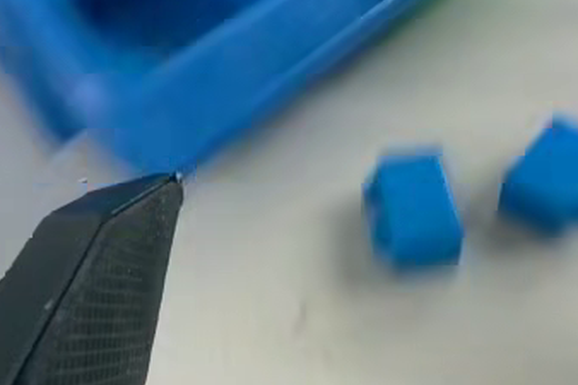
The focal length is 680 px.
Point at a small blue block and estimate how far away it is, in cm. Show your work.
Location: (416, 225)
Edge pixels: (402, 155), (423, 266)
Size in the image = sqrt((423 - 402)**2 + (266 - 155)**2) = 113 px
Physical size ~ 3.3 cm
Distance from the camera = focal length * physical size / size in the image = 680 * 3.3 / 113 = 19.9 cm
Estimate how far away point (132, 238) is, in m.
0.082
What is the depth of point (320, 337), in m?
0.175
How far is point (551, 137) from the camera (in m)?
0.201
